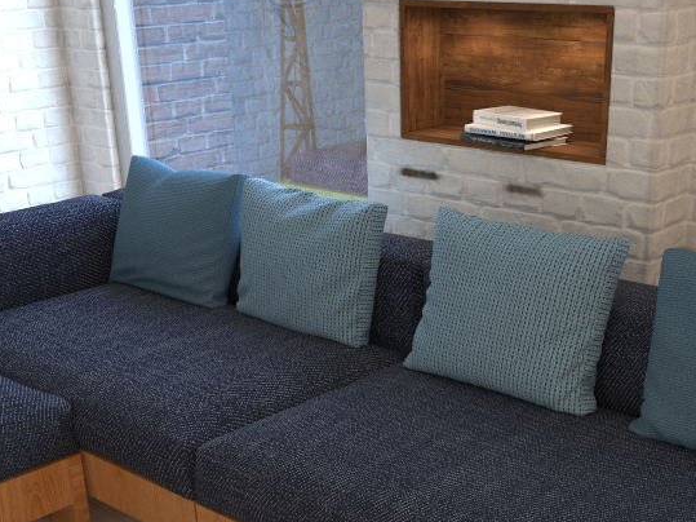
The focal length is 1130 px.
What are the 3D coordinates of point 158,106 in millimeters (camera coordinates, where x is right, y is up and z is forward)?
(-728, 579, 4543)

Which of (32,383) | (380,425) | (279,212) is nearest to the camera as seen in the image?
(380,425)

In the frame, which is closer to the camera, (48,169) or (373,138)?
(373,138)

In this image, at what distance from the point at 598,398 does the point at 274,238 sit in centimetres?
104

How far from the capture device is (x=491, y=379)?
2.61 meters

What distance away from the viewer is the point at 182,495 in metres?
2.58

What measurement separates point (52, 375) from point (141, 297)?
0.60 m

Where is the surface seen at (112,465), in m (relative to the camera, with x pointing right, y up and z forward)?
(-0.58, -0.51, 2.79)

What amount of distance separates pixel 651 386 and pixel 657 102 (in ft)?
2.39

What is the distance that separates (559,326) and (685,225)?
0.61 meters

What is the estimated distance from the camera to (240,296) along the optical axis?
3375mm

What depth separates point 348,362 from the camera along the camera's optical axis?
2.96 metres

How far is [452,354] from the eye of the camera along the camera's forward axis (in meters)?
2.69

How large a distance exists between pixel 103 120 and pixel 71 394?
2.00m

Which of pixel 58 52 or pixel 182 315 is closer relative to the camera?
pixel 182 315

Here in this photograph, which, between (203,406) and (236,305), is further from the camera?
(236,305)

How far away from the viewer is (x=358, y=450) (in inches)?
93.4

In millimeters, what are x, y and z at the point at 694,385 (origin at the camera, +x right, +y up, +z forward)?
(712, -254, 2276)

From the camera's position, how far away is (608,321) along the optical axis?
2603mm

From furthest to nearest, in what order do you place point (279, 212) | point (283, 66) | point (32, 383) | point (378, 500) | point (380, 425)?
1. point (283, 66)
2. point (279, 212)
3. point (32, 383)
4. point (380, 425)
5. point (378, 500)

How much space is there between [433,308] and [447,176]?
58cm

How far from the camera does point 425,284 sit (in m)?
2.99

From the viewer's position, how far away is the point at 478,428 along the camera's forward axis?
2.45m
